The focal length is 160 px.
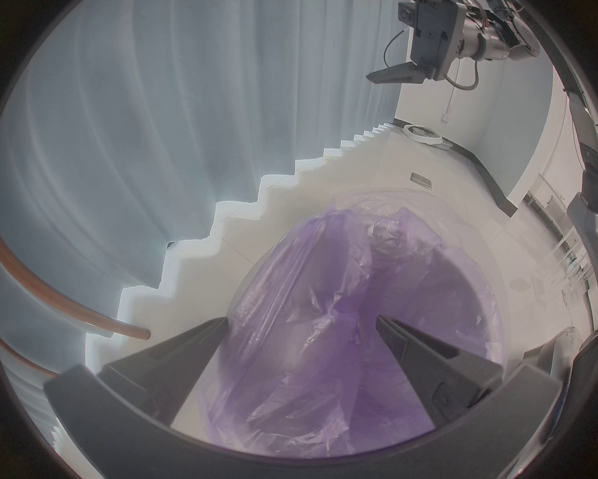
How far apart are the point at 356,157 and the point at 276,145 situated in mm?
497

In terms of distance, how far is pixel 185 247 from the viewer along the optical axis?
42.0 cm

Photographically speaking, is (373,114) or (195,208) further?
(373,114)

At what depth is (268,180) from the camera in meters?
0.62

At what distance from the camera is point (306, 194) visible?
0.57 metres

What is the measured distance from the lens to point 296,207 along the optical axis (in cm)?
52.3

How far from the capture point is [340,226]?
0.449ft

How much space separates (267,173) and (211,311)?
490mm

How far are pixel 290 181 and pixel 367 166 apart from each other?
412 millimetres

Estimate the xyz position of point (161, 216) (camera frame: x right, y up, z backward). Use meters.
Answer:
(-0.328, 0.056, -0.313)

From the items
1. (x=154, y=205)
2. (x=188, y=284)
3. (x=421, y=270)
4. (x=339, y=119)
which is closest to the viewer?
(x=421, y=270)

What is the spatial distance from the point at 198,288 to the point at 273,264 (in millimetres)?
339

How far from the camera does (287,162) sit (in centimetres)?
55.7

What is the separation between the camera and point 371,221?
5.64 inches

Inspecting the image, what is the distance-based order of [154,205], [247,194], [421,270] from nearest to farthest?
[421,270] < [154,205] < [247,194]

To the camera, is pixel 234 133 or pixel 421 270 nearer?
pixel 421 270

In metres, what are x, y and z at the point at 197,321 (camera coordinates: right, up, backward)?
(-0.225, -0.180, -0.298)

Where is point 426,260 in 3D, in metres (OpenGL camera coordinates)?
(0.126, -0.020, -0.133)

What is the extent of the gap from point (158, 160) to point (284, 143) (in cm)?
39.5

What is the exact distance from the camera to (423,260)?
135mm

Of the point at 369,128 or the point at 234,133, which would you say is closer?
the point at 234,133

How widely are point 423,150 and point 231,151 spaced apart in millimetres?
1444

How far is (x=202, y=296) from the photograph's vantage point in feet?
1.10
